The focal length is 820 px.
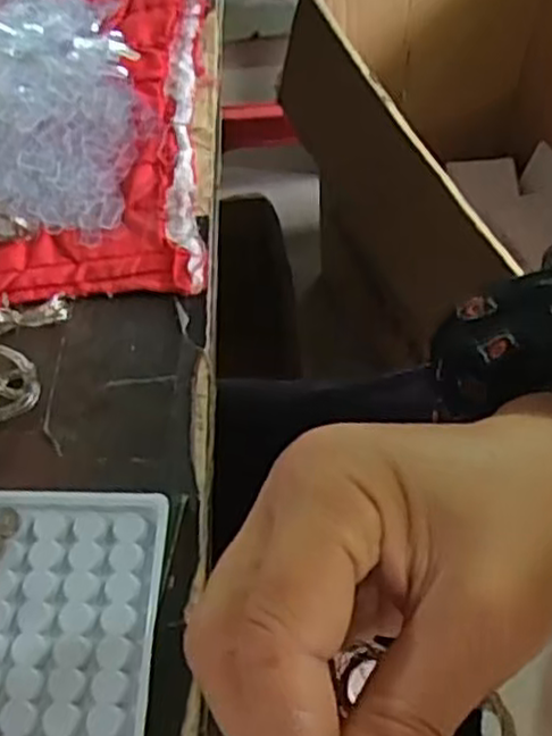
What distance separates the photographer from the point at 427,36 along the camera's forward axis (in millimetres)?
959

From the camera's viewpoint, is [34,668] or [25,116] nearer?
[34,668]

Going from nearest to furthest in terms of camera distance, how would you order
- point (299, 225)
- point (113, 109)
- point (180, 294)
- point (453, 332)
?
point (453, 332) < point (180, 294) < point (113, 109) < point (299, 225)

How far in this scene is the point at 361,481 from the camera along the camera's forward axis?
0.607ft

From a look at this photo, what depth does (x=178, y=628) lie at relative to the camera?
1.021 feet

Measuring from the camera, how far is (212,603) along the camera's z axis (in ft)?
0.625

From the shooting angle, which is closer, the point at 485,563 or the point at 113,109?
the point at 485,563

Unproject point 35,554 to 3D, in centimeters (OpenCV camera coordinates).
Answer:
(-9.4, 7.3, 31.9)

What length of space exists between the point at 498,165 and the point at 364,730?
1011 millimetres

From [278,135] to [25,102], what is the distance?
0.824m

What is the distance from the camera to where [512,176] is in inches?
42.78

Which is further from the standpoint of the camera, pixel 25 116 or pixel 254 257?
pixel 254 257

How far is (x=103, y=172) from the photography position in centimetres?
40.5

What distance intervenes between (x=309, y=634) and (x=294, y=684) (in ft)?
0.033

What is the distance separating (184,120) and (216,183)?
0.126ft

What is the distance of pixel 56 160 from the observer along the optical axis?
1.333 ft

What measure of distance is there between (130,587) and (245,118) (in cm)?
97.1

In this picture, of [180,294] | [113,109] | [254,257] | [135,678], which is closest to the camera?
[135,678]

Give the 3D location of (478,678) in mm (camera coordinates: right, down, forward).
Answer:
(44, 67, 179)

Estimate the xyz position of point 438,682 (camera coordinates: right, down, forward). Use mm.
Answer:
(35, 67, 177)

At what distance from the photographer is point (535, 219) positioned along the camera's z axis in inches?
42.20

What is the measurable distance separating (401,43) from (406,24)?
0.033 m

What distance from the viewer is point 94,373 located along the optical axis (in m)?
0.362
